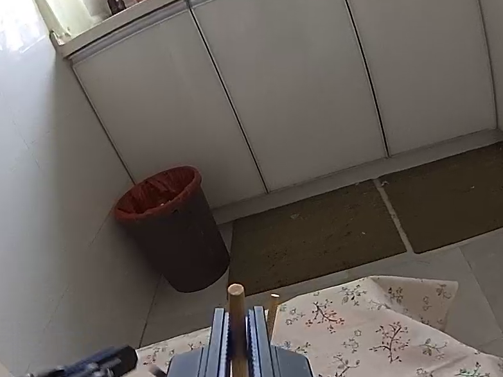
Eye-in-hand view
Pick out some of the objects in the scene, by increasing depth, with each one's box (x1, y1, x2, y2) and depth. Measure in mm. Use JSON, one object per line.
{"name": "black trash can", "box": [114, 166, 229, 292], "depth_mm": 989}
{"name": "brown floor mat", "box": [229, 180, 405, 295], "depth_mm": 1128}

